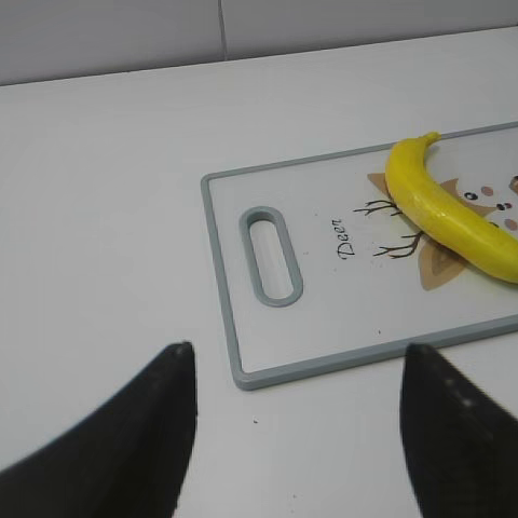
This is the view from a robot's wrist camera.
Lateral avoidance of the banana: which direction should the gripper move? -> left
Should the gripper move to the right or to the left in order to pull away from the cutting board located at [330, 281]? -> left
